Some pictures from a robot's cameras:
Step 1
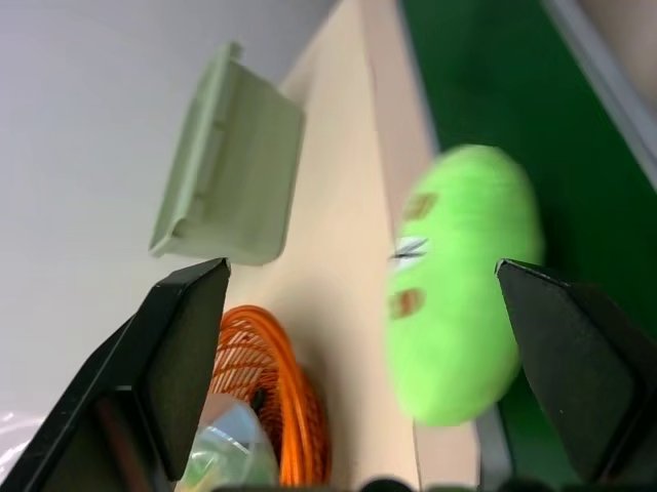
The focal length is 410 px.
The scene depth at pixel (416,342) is 16.6 cm.
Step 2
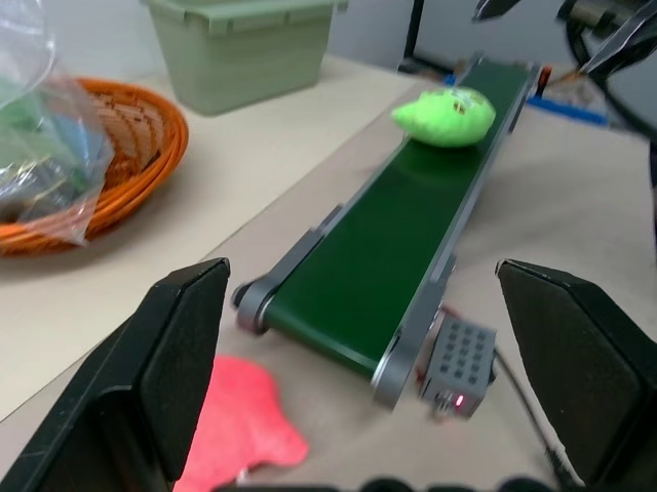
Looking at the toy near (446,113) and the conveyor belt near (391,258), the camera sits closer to the conveyor belt.
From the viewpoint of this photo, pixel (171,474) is 6.8 cm away.
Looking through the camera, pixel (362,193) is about 34.8 cm away.
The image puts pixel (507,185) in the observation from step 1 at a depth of 16.0 cm.
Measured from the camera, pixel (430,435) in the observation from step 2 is 26.0 cm away.
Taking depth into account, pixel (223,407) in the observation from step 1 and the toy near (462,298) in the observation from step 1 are 24.6 cm apart.
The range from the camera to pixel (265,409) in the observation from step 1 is 33.2 cm.
